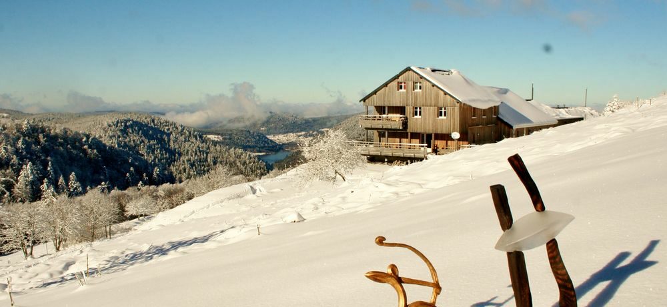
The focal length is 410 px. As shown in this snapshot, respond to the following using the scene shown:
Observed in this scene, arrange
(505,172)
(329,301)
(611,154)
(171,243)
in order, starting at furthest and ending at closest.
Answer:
(171,243), (505,172), (611,154), (329,301)

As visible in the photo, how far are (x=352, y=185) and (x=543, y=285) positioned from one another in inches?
607

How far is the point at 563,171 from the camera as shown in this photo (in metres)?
7.93

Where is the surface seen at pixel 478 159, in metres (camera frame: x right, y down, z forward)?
(5.85, 0.23, 16.34)

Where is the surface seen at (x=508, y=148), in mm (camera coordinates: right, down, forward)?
(7671, -219, 17750)

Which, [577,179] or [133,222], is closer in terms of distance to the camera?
[577,179]

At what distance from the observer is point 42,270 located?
17.0 m

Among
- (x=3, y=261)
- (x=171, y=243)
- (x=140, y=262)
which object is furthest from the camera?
(x=3, y=261)

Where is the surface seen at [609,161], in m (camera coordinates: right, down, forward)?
(5.19, 0.14, 7.63)

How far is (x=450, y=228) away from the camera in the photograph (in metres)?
5.22

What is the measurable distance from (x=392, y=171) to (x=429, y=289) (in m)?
17.1

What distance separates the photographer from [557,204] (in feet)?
17.1

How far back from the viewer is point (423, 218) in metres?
6.63

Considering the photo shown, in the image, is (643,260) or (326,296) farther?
(326,296)

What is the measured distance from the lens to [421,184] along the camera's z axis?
1350 cm

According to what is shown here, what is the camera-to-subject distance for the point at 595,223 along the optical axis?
3.95m

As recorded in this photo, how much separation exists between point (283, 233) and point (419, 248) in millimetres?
5115

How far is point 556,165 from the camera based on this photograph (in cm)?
930

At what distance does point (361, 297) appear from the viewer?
351cm

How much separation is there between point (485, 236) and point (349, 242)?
86.8 inches

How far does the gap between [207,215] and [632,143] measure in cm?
2256

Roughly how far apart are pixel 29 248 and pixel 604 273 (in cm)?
7110

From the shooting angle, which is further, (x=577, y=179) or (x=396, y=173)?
(x=396, y=173)
